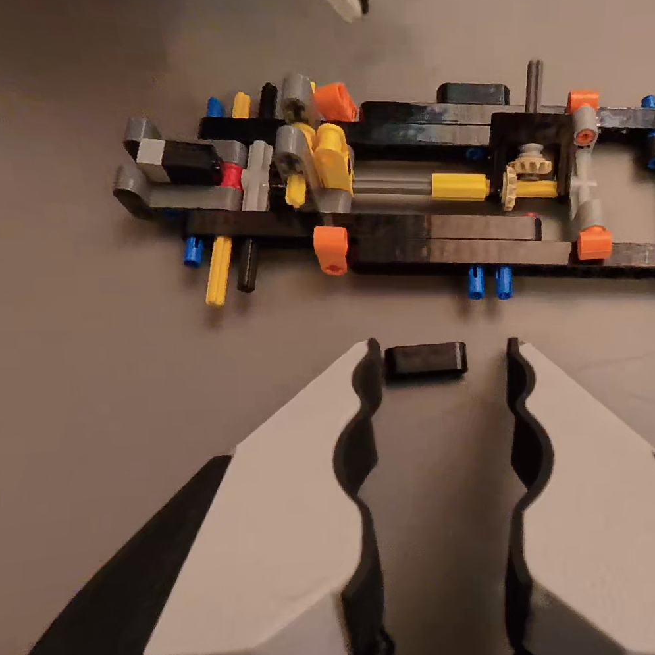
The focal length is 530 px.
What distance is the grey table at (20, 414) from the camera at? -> 17.2 cm
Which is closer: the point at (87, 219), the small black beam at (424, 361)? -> the small black beam at (424, 361)
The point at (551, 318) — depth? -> 14.9 cm
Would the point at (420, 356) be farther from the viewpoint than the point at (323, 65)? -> no
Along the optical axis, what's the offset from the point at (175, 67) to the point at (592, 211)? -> -5.9 cm
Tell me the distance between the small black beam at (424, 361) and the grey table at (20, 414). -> 11.5 cm
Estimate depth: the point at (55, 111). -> 20.4 cm
